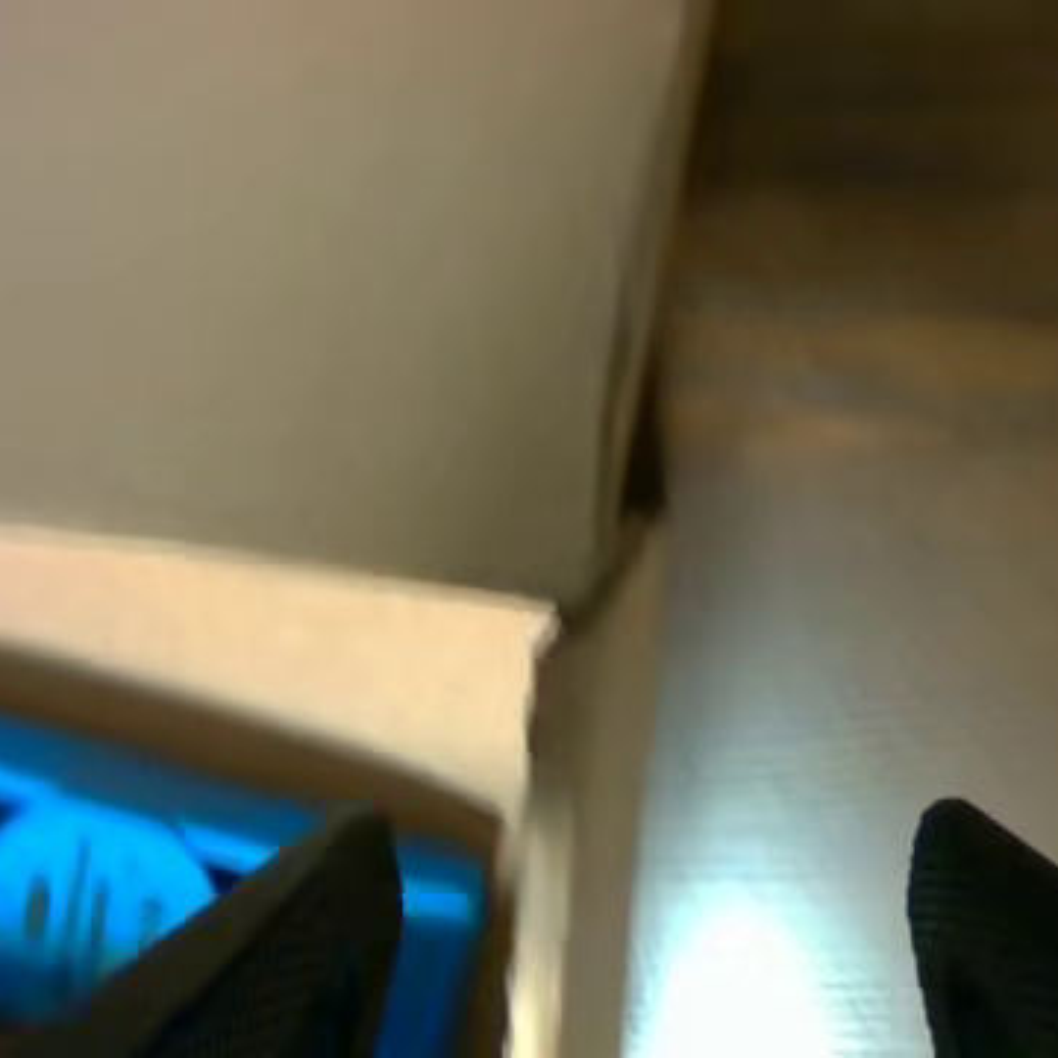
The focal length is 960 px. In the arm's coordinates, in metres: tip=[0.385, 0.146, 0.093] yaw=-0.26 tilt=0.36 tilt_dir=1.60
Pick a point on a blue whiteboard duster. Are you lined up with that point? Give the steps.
Blue whiteboard duster: pixel (19, 850)
Going straight down, the gripper lands at: (703, 651)
Gap right in the picture ≈ -0.138 m
Gap up in the picture ≈ -0.040 m
Picture right, in the arm's axes = (cos(yaw), sin(yaw)) = (cos(-0.26), sin(-0.26)) = (0.966, -0.257)
Picture up, in the arm's axes = (-sin(yaw), cos(yaw)) = (0.257, 0.966)
Move = gap right × picture right + gap up × picture up = -0.138 × (0.966, -0.257) + (-0.040) × (0.257, 0.966) = (-0.144, -0.003) m
Goal = tip + move = (0.385, 0.146) + (-0.144, -0.003) = (0.241, 0.143) m
Distance to move = √((-0.144)² + (-0.003)²) = 0.144 m
Lined up (within 0.02 m)? 0.144 ≥ 0.02, so no
